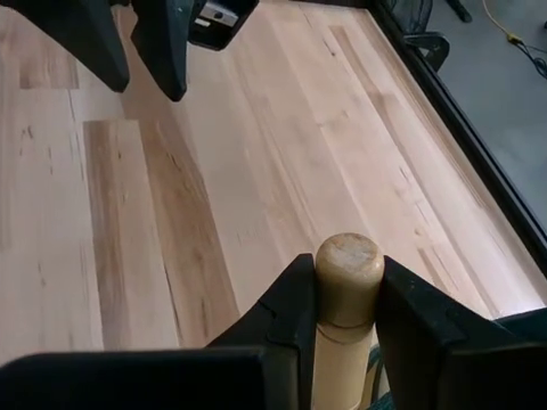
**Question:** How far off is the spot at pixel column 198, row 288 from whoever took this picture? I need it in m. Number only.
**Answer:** 0.280

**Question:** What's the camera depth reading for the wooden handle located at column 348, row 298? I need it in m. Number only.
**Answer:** 0.088

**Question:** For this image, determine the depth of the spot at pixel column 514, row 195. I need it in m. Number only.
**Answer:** 0.395

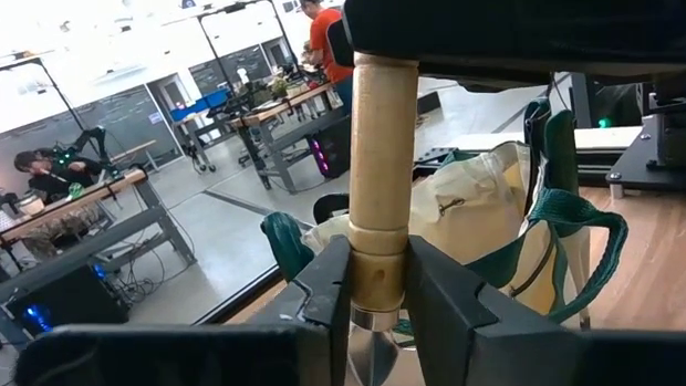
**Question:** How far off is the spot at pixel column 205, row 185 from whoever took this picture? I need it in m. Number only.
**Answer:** 5.038

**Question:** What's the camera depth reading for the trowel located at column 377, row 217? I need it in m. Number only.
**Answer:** 0.099

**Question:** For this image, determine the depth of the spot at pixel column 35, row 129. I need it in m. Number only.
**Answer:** 3.862

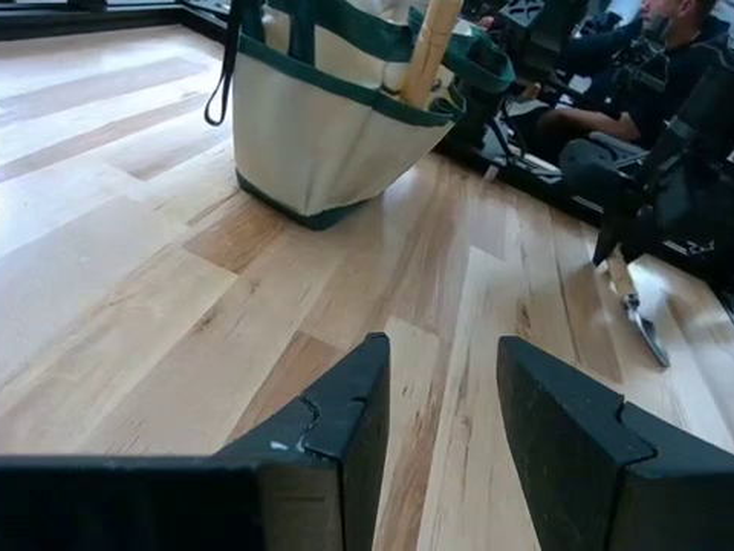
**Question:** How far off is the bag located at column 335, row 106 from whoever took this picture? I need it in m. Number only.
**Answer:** 0.298

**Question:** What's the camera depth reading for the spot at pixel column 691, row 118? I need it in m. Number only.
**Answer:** 0.400

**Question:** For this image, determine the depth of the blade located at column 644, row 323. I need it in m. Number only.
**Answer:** 0.431

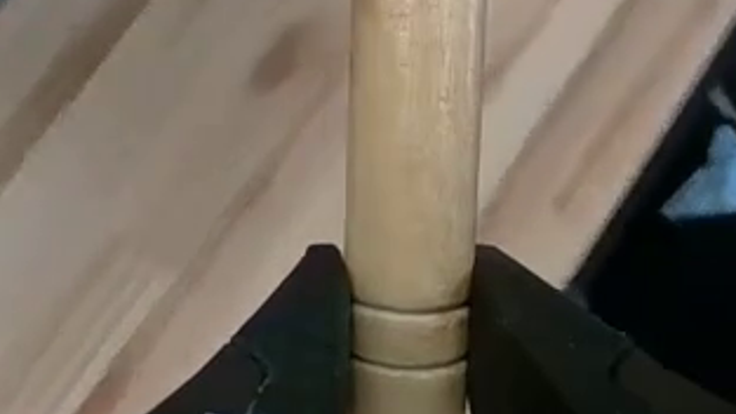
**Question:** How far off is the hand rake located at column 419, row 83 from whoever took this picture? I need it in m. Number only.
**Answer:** 0.092

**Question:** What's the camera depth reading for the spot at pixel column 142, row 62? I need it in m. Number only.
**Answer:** 0.319

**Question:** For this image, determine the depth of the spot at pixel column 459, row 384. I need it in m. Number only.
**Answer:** 0.095

